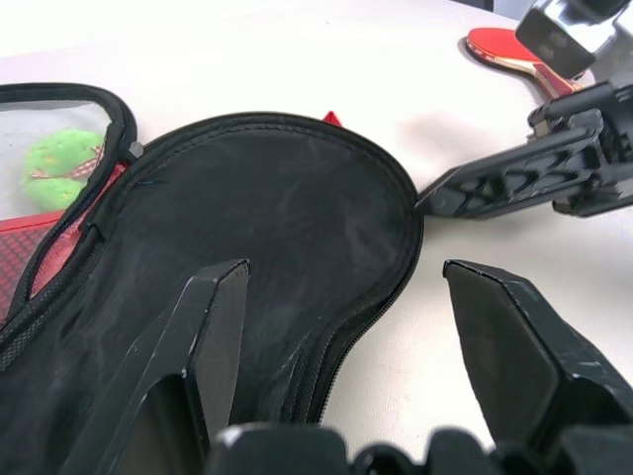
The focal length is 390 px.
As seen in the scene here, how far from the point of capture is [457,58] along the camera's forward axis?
19.54 inches

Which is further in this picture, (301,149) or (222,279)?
(301,149)

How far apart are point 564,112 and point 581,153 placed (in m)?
0.021

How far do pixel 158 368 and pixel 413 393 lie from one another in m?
0.151

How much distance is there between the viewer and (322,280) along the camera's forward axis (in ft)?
0.661

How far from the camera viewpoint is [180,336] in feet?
0.213

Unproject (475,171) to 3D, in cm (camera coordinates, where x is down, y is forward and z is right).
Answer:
(-3.3, 19.1, 7.8)

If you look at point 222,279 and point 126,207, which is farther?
point 126,207

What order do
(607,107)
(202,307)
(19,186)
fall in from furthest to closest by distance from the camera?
1. (19,186)
2. (607,107)
3. (202,307)

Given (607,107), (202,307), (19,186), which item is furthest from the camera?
(19,186)

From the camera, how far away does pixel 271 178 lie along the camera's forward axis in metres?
0.247

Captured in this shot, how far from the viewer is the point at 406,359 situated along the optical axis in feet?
0.630

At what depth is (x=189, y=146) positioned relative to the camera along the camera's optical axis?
10.38 inches

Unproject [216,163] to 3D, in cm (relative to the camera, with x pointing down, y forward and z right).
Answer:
(-4.9, 25.4, -6.6)

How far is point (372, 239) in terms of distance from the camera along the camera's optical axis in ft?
0.726

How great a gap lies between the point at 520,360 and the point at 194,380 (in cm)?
5.7

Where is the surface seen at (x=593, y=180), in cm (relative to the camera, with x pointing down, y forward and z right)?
(-2.8, 18.4, 13.3)

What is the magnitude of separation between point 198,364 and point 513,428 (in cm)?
5.8

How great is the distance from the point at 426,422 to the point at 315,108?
28.7 cm

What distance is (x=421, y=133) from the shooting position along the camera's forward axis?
1.144 feet

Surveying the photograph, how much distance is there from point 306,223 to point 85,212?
124 millimetres

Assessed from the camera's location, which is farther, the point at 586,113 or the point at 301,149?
the point at 301,149

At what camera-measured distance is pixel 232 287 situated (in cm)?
8.5
